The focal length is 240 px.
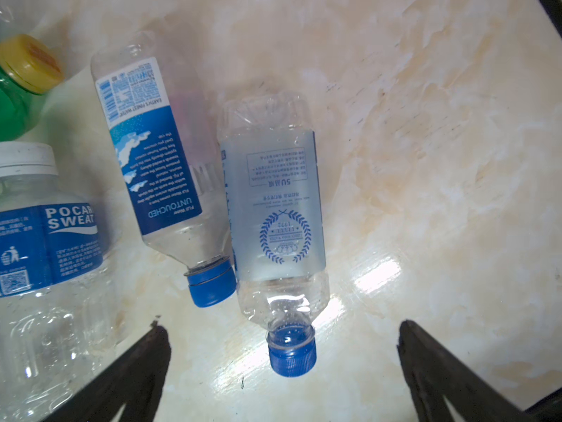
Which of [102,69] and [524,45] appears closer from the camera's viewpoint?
[102,69]

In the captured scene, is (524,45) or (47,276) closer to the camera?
(47,276)

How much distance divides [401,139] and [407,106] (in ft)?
0.08

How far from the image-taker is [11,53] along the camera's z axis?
0.14m

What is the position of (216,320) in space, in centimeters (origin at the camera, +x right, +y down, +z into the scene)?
(-5.3, 8.4, 19.9)

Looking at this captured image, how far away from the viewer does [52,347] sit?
0.493ft

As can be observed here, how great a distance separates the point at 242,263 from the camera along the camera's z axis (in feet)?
0.46

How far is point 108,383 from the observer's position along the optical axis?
6.8 centimetres

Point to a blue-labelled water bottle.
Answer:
(159, 175)

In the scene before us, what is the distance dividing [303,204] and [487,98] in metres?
0.17

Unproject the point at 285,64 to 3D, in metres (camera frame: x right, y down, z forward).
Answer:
(0.003, -0.106, 0.179)

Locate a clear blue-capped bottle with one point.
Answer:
(276,219)

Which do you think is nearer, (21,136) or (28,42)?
(28,42)

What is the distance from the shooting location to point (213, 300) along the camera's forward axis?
0.16 m

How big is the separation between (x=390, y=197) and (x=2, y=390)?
0.895 feet

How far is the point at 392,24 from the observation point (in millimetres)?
172

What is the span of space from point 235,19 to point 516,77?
21.5 cm

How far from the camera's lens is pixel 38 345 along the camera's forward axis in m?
0.15

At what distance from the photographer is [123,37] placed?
0.18 meters
